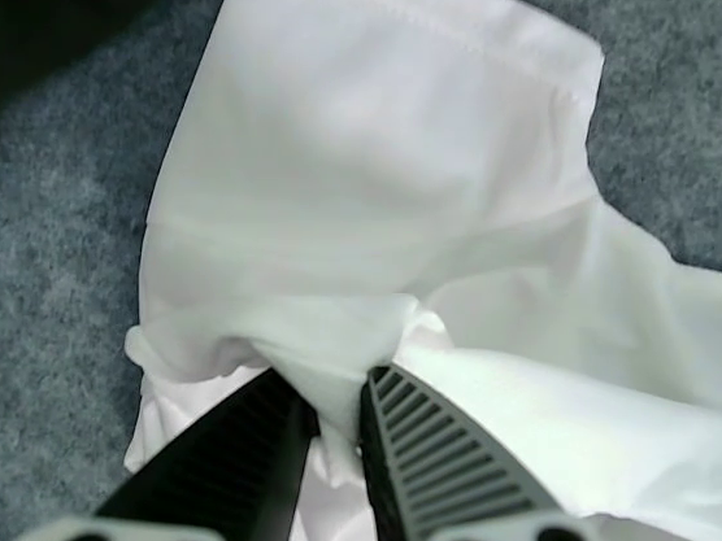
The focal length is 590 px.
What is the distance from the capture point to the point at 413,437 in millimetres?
95

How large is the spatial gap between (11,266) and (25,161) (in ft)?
0.105

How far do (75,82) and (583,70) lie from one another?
142 mm

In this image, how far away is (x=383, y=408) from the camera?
0.105 meters

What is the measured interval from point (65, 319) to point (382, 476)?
13.0 cm

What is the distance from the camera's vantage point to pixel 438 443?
0.094 m

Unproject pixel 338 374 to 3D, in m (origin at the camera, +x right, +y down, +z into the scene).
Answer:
(-0.004, 0.020, 0.116)

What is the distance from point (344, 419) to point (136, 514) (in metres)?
0.048

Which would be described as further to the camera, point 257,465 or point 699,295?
point 699,295

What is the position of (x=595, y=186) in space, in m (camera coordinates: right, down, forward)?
(0.068, -0.024, 0.173)

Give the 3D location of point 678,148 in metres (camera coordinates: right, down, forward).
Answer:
(0.095, -0.036, 0.178)

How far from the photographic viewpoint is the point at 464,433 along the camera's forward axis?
0.095 m

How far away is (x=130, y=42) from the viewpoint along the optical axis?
16.2 centimetres

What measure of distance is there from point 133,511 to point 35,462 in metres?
0.146

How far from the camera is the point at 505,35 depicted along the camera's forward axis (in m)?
0.160

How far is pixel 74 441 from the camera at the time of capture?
0.195 metres

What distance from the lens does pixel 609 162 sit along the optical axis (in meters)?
0.177

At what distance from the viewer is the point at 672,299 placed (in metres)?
0.176

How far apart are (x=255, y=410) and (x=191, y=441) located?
0.014m

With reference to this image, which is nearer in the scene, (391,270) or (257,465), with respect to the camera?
(257,465)

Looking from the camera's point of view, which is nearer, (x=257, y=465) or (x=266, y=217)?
(x=257, y=465)
